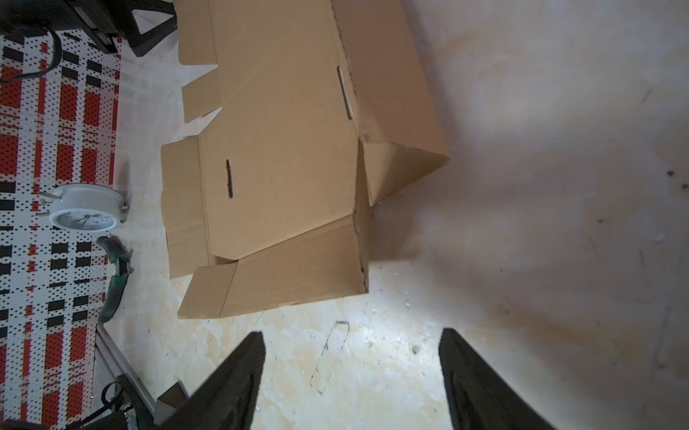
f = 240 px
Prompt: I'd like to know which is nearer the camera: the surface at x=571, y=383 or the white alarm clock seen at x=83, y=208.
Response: The surface at x=571, y=383

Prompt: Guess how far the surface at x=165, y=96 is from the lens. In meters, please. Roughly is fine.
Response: 0.35 m

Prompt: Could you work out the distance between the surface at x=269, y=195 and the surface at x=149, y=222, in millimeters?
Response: 300 mm

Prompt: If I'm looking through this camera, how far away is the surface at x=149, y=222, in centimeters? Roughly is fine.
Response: 37 cm

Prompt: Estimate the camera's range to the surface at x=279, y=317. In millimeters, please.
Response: 193 mm

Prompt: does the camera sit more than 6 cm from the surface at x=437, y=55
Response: Yes

